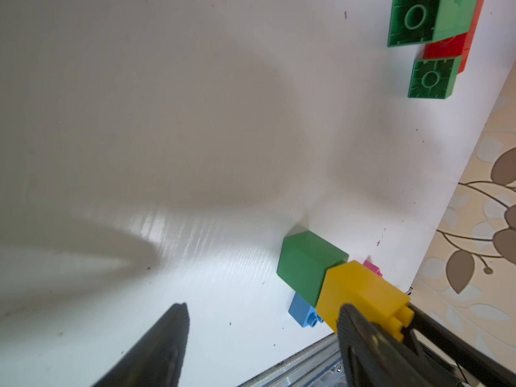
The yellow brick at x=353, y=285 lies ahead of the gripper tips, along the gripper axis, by 0.031 metres.
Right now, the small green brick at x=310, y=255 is 0.063 metres from the gripper tips.
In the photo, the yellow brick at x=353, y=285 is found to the right of the gripper.
